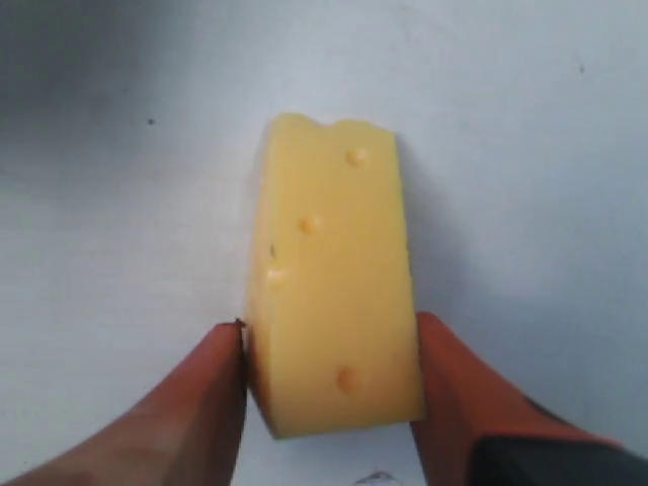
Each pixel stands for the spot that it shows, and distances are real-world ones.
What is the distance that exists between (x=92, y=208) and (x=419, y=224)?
0.279 feet

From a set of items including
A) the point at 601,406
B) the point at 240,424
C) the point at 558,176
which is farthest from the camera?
the point at 601,406

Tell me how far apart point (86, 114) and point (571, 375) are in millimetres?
167

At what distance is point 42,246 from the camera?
0.12m

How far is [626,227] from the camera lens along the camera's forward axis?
6.24 inches

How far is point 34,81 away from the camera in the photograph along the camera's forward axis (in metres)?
0.11

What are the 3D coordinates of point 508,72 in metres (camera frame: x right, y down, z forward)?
(0.050, -0.040, 0.135)

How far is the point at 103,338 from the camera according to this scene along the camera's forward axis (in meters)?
0.13

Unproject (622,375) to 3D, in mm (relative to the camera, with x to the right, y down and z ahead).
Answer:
(105, 53, 176)

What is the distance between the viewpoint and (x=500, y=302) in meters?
0.15

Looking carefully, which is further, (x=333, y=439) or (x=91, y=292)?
(x=333, y=439)

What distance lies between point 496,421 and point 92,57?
10.7 cm

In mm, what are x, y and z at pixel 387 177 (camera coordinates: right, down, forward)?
(15, -10, 112)

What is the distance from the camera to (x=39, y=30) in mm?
107

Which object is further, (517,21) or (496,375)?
(517,21)

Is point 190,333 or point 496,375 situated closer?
point 496,375

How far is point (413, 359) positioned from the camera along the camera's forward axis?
0.339ft

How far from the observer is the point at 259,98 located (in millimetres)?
122

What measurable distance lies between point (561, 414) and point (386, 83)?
13.0cm

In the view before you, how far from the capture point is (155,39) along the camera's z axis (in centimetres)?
11.3

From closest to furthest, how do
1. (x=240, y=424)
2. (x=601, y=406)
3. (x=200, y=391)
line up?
(x=200, y=391)
(x=240, y=424)
(x=601, y=406)

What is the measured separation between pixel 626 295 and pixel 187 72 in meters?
0.15

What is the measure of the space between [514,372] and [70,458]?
0.454ft
